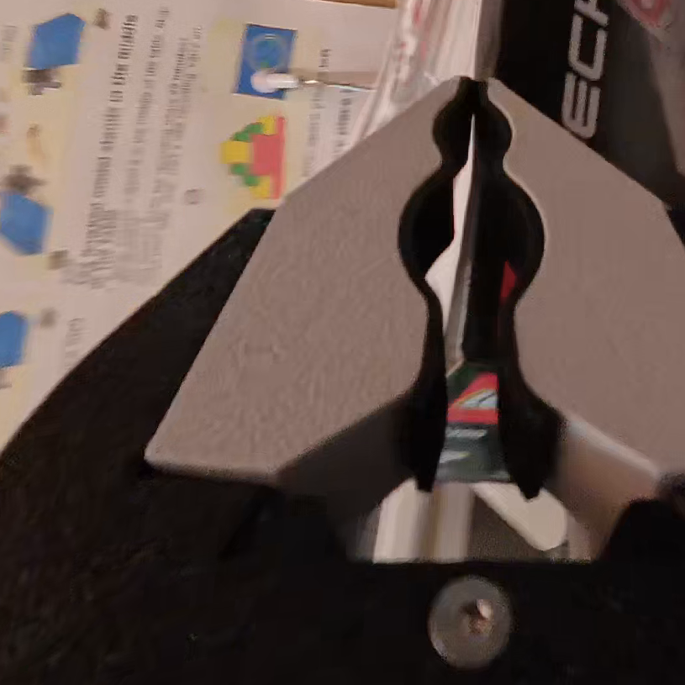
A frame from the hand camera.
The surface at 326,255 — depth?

9.2cm, roughly.

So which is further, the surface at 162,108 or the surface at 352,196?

The surface at 162,108 is further away.

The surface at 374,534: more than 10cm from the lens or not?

yes

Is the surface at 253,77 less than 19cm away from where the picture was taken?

no

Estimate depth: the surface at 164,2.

Approximately 29.0cm.

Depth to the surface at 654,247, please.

Estimated at 8.4cm.

